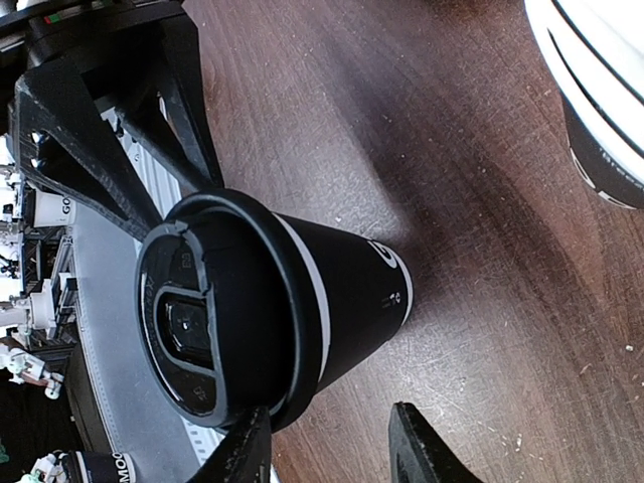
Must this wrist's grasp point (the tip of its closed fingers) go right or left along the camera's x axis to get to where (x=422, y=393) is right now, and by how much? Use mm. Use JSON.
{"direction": "right", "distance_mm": 53}

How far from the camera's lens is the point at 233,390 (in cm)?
8.6

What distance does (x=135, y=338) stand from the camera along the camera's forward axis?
398 millimetres

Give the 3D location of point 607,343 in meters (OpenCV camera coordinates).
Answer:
(0.134, 0.050, 0.120)

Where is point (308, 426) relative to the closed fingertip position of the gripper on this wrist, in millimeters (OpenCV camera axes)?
(-15, 82, 132)

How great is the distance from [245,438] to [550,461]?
0.167 meters

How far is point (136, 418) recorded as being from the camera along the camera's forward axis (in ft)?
1.381

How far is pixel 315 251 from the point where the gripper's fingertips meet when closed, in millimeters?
54

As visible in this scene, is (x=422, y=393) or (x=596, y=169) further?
(x=422, y=393)

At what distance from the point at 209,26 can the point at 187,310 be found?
1.167 feet

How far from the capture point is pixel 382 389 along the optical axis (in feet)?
0.628

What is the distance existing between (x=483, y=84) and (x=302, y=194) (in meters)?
0.136

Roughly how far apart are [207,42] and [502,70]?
1.016 feet

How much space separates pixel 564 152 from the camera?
0.445 feet

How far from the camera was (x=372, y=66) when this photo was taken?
20.0 centimetres

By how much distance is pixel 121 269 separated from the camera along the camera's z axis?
0.428 meters

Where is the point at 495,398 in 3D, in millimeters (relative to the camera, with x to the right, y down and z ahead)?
(89, 84, 152)

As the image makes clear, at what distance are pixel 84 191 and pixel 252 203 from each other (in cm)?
7.8

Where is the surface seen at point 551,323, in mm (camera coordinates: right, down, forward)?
(109, 41, 138)

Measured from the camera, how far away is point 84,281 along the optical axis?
1.892ft

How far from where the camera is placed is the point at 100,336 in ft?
1.681

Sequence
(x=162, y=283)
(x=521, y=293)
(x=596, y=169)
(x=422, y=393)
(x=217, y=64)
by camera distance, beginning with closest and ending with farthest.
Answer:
1. (x=596, y=169)
2. (x=162, y=283)
3. (x=521, y=293)
4. (x=422, y=393)
5. (x=217, y=64)

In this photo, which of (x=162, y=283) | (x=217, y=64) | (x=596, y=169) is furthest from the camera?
(x=217, y=64)

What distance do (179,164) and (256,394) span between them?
0.357 ft

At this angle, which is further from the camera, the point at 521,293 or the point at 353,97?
the point at 353,97

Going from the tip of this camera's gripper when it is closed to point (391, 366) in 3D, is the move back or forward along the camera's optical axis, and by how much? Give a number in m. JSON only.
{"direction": "forward", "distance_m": 0.097}

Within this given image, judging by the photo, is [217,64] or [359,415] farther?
[217,64]
